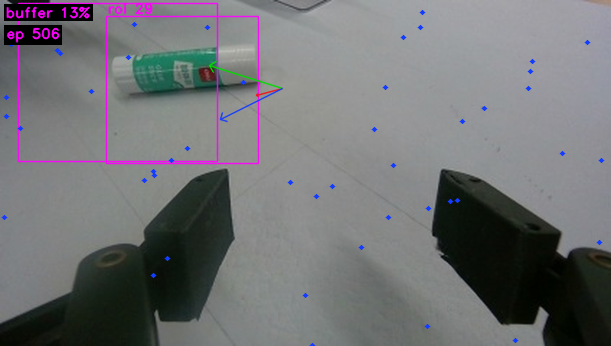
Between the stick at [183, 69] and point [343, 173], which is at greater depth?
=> The stick at [183, 69].
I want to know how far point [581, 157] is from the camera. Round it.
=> 0.17 metres.
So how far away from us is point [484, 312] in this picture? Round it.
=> 0.12 metres.
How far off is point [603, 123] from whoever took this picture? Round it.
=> 0.18 metres.
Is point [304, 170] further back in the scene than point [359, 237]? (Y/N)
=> Y.
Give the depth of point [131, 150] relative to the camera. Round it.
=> 0.19 metres.
